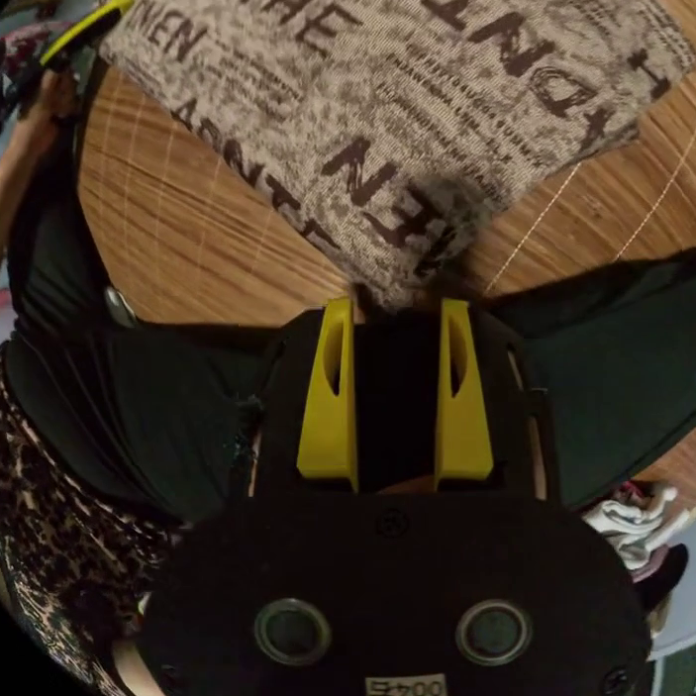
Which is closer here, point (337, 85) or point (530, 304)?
point (337, 85)

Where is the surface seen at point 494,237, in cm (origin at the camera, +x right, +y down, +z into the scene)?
(9.9, -7.5, 16.1)

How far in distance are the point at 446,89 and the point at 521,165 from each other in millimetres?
59

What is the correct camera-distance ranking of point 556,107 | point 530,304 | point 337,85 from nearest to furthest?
1. point 556,107
2. point 337,85
3. point 530,304

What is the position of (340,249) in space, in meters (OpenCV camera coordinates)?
(-0.006, -0.063, 0.174)

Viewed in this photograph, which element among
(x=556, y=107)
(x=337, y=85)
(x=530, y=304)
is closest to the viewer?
(x=556, y=107)

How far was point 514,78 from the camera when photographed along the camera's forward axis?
0.265 feet

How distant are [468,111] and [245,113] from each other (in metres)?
0.139

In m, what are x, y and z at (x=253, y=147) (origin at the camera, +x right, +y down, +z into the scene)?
(-0.067, -0.125, 0.146)

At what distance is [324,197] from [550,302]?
0.179m

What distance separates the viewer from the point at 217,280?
25.2 centimetres

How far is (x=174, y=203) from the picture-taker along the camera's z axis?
217 mm

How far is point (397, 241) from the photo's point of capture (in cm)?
15.5

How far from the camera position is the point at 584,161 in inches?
4.21

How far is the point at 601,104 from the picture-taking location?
0.063 m

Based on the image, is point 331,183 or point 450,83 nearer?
point 450,83

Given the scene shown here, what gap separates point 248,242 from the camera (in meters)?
0.217

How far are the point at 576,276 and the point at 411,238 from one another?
0.431 ft

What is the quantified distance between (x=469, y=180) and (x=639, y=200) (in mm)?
138

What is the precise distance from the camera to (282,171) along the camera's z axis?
152mm

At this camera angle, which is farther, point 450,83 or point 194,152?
point 194,152

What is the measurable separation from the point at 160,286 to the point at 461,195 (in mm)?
327

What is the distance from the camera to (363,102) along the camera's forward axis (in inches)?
4.66
